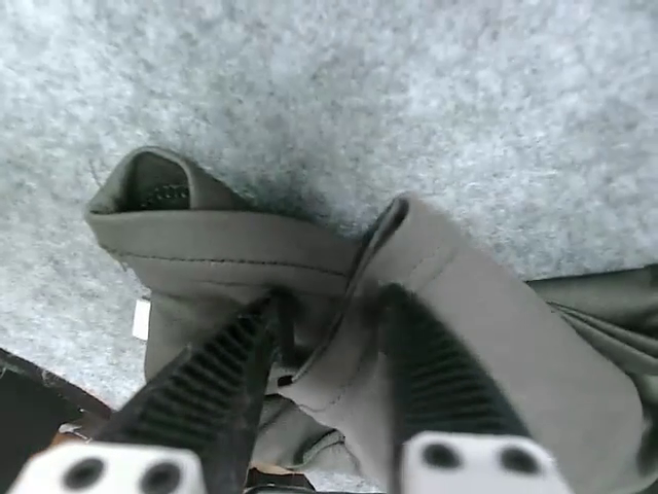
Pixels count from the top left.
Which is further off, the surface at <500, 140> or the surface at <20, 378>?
the surface at <20, 378>

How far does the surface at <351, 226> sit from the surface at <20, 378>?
16.0 cm

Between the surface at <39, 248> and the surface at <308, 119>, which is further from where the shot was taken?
the surface at <39, 248>

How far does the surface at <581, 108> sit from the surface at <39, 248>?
15.0 cm

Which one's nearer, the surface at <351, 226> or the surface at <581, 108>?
the surface at <581, 108>

